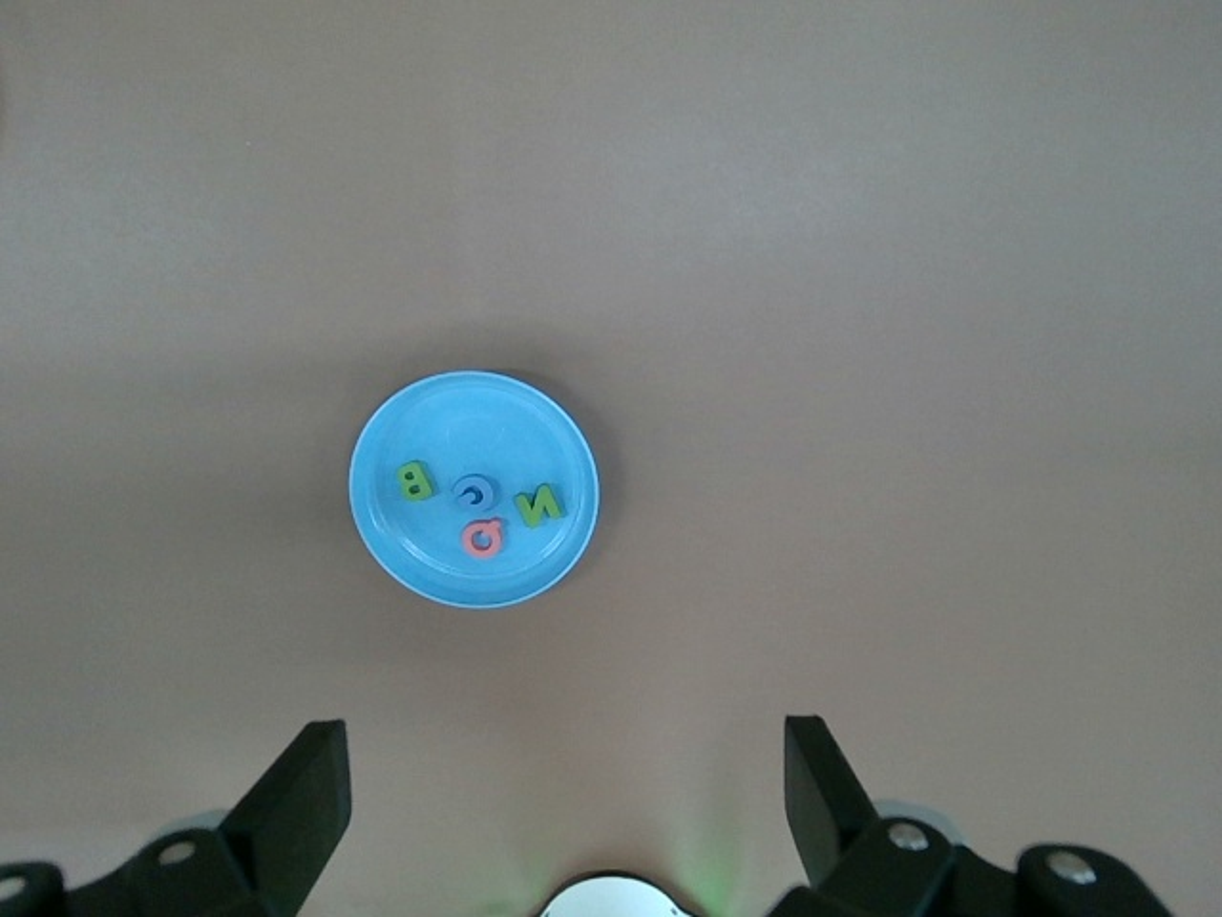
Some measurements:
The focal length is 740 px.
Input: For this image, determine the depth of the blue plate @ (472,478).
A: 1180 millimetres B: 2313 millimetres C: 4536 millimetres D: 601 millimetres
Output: D
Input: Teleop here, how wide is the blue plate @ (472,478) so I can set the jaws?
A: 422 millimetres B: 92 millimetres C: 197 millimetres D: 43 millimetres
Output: C
